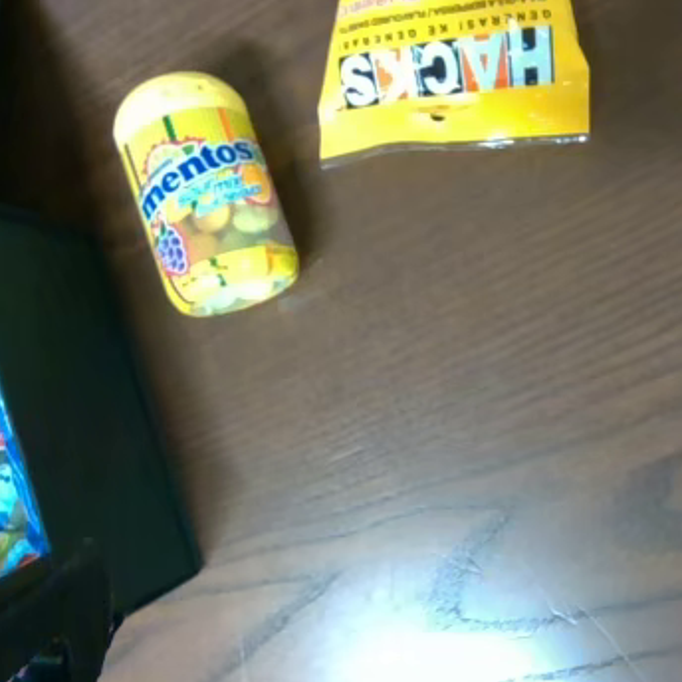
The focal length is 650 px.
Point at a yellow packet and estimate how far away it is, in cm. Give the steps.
Location: (456, 70)
Edges: (324, 81), (587, 81)
Apparent size = 587 - 324 = 263 px
Physical size ≈ 11.0 cm
Depth = focal length × physical size / apparent size = 650 × 11.0 / 263 = 27.2 cm
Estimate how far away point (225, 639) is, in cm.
30.9
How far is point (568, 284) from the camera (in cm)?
27.0
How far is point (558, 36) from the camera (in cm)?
25.2
